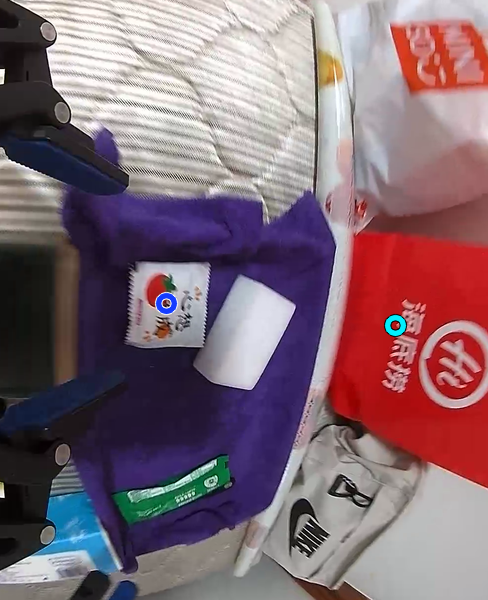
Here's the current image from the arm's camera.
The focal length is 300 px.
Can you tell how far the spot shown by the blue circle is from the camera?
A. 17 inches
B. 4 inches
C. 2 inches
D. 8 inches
D.
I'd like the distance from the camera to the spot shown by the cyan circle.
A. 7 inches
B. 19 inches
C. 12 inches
C.
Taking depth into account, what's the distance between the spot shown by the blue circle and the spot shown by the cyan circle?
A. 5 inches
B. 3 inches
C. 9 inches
C.
